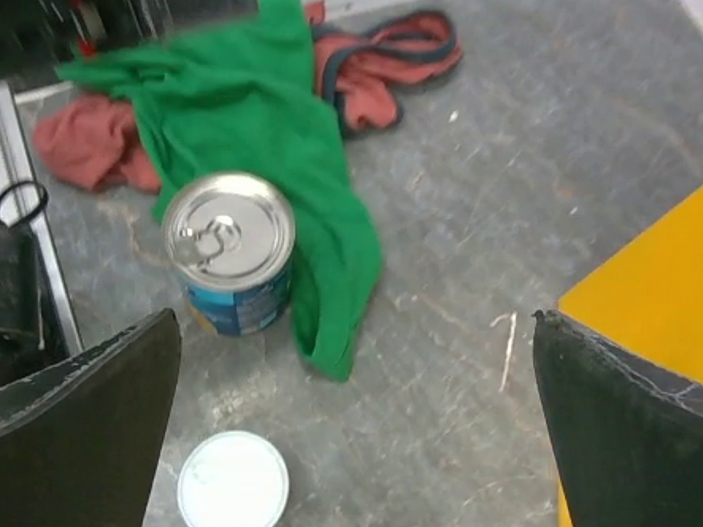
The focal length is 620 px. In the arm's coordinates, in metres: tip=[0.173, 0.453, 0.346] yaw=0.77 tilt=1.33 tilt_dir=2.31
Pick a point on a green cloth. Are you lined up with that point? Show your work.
Green cloth: pixel (222, 97)
Where the gripper would land if lowered vertically: (295, 476)
Gap right in the picture ≈ -0.074 m
Gap up in the picture ≈ 0.287 m
Picture right, in the arm's axes = (cos(yaw), sin(yaw)) = (cos(0.77), sin(0.77)) = (0.718, 0.696)
Picture up, in the arm's axes = (-sin(yaw), cos(yaw)) = (-0.696, 0.718)
Move = gap right * picture right + gap up * picture up = -0.074 * (0.718, 0.696) + 0.287 * (-0.696, 0.718) = (-0.253, 0.155) m
New position = tip + move = (0.173, 0.453) + (-0.253, 0.155) = (-0.080, 0.608) m
Length of the move = sqrt((-0.253)^2 + 0.155^2) = 0.297 m
Lined up (within 0.02 m)? 0.297 >= 0.02, so no
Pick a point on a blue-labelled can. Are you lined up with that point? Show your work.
Blue-labelled can: pixel (229, 224)
Where the gripper would land if lowered vertically: (295, 476)
Gap right in the picture ≈ -0.055 m
Gap up in the picture ≈ 0.145 m
Picture right, in the arm's axes = (cos(yaw), sin(yaw)) = (cos(0.77), sin(0.77)) = (0.718, 0.696)
Picture up, in the arm's axes = (-sin(yaw), cos(yaw)) = (-0.696, 0.718)
Move = gap right * picture right + gap up * picture up = -0.055 * (0.718, 0.696) + 0.145 * (-0.696, 0.718) = (-0.140, 0.066) m
New position = tip + move = (0.173, 0.453) + (-0.140, 0.066) = (0.033, 0.519) m
Length of the move = sqrt((-0.140)^2 + 0.066^2) = 0.155 m
Lined up (within 0.02 m)? 0.155 >= 0.02, so no
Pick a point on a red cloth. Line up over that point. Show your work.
Red cloth: pixel (88, 142)
Where the gripper would land if lowered vertically: (295, 476)
Gap right in the picture ≈ -0.181 m
Gap up in the picture ≈ 0.253 m
Picture right, in the arm's axes = (cos(yaw), sin(yaw)) = (cos(0.77), sin(0.77)) = (0.718, 0.696)
Picture up, in the arm's axes = (-sin(yaw), cos(yaw)) = (-0.696, 0.718)
Move = gap right * picture right + gap up * picture up = -0.181 * (0.718, 0.696) + 0.253 * (-0.696, 0.718) = (-0.306, 0.056) m
New position = tip + move = (0.173, 0.453) + (-0.306, 0.056) = (-0.133, 0.509) m
Length of the move = sqrt((-0.306)^2 + 0.056^2) = 0.311 m
Already lined up (within 0.02 m)? 0.311 >= 0.02, so no
